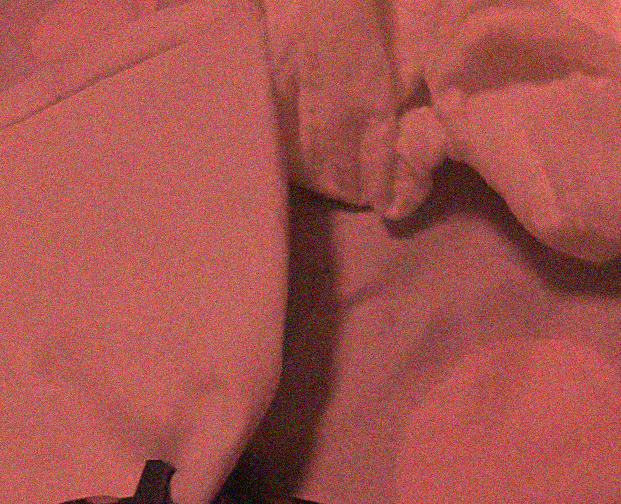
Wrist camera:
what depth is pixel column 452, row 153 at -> 16.5 cm
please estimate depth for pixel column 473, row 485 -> 14.5 cm
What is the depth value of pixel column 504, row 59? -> 15.3 cm
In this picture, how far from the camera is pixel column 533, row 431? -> 14.8 cm
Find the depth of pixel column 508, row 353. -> 15.9 cm
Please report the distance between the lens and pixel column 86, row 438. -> 14.6 cm
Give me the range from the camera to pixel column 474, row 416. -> 15.3 cm
